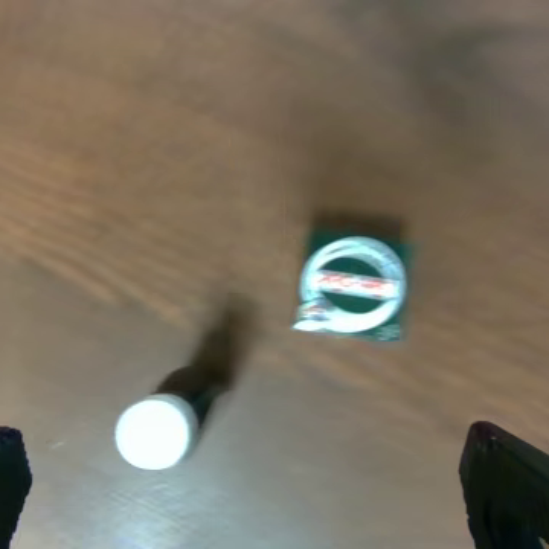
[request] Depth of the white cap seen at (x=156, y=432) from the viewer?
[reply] About 21.3 cm
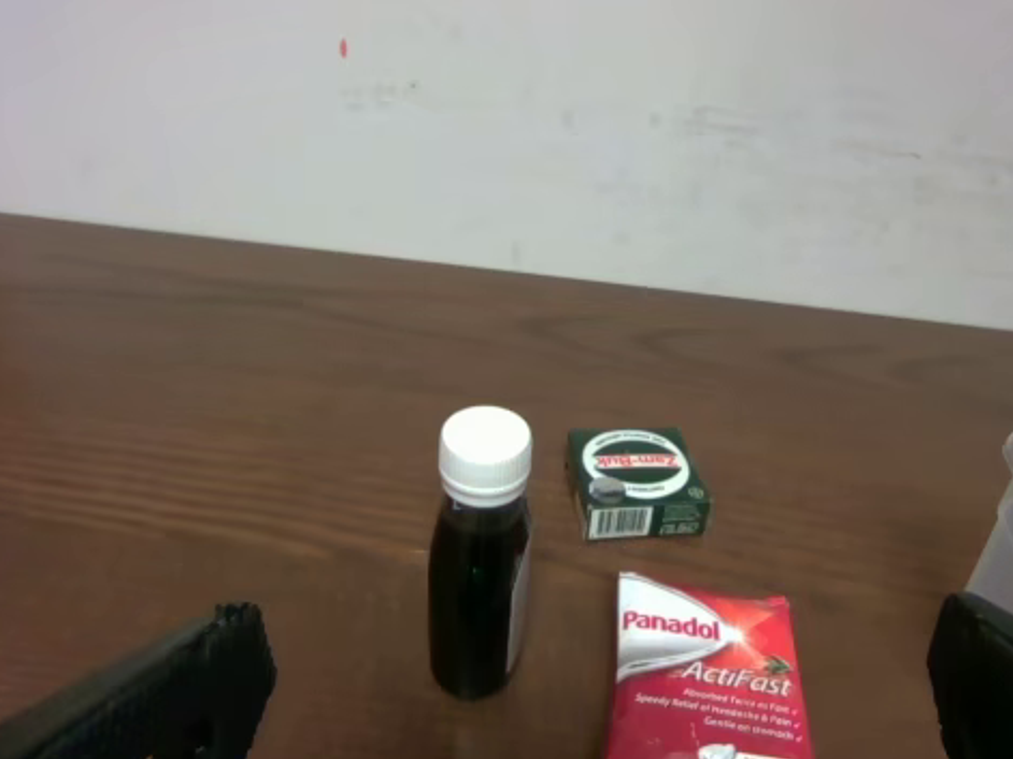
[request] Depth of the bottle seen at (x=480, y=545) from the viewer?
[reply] About 22.9 cm
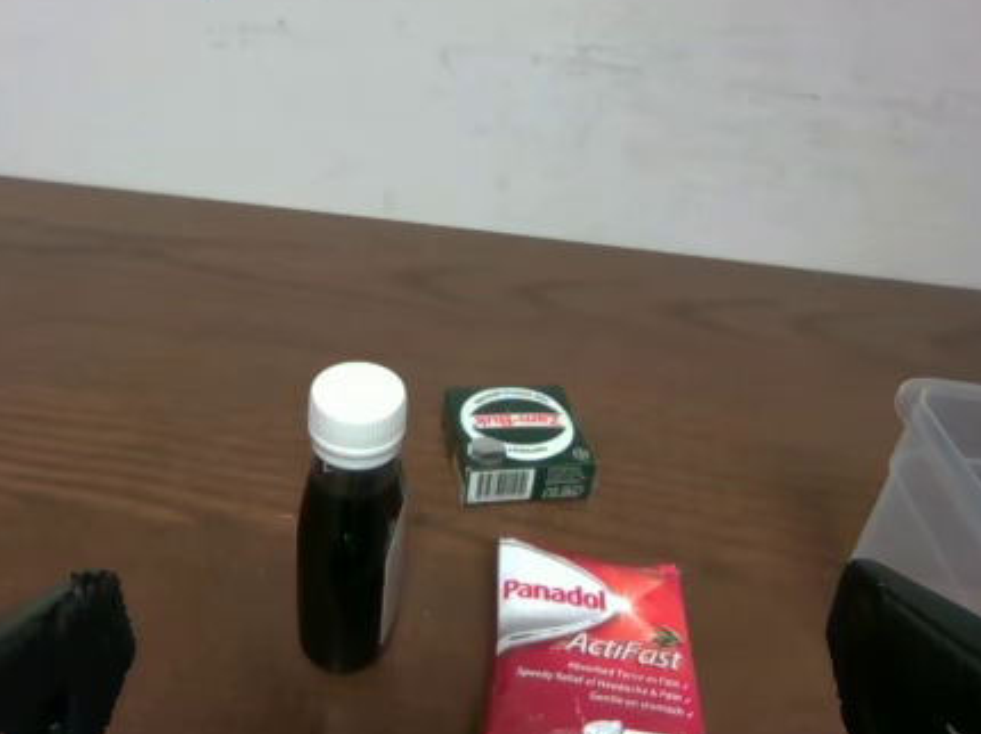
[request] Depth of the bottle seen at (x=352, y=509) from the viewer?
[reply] About 22.9 cm
